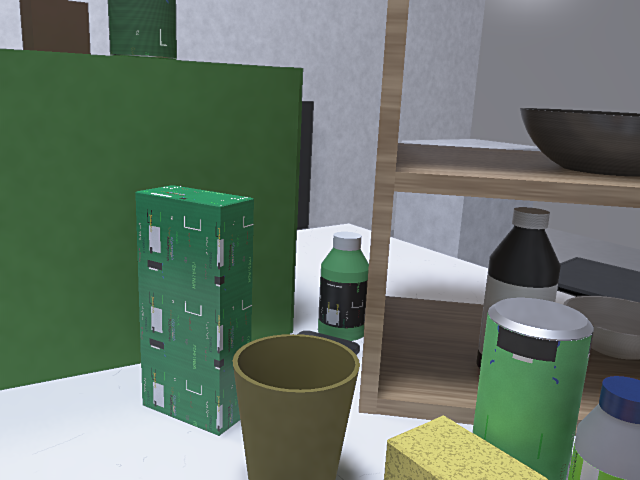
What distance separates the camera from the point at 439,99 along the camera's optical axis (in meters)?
5.022

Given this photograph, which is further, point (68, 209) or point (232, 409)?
point (68, 209)

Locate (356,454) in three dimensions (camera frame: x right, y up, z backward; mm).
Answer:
(27, -158, -431)

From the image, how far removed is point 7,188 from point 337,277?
1.021 ft

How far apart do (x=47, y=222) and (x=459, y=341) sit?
403mm

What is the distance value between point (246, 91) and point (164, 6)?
129 millimetres

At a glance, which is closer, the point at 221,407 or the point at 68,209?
the point at 221,407

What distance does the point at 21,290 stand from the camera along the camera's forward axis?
483mm

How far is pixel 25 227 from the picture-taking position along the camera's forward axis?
0.473 metres

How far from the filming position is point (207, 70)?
51.7cm

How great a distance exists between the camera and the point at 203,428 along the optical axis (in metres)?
0.450

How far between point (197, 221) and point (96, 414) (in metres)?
0.185

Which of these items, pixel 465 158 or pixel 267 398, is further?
pixel 465 158

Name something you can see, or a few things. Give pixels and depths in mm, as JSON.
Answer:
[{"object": "bottle", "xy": [343, 288], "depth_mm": 607}, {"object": "cup", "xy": [291, 417], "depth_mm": 337}]

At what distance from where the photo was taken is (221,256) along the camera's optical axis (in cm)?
40.9

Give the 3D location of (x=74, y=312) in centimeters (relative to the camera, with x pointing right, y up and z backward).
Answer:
(-21.3, -6.3, -50.9)

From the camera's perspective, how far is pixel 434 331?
2.039ft

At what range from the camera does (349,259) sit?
60.7cm
